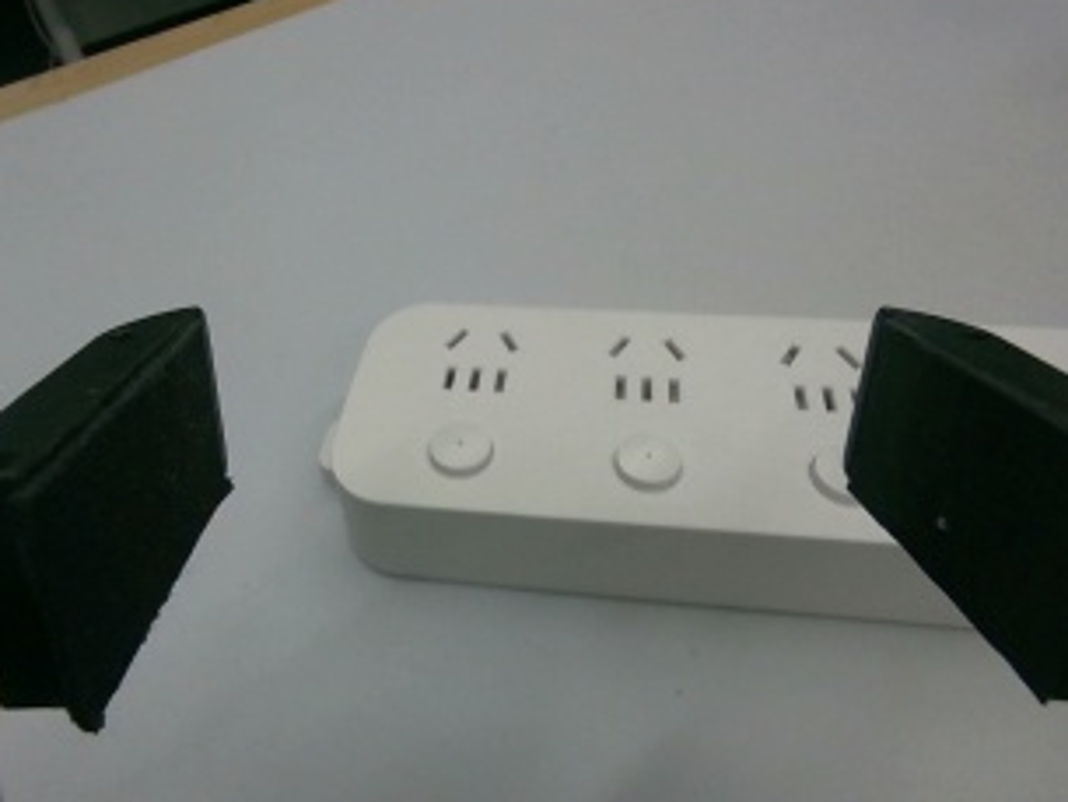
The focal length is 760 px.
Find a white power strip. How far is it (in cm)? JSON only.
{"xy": [593, 453], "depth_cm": 17.4}
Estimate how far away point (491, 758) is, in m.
0.157
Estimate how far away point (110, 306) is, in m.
0.273
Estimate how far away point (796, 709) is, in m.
0.159
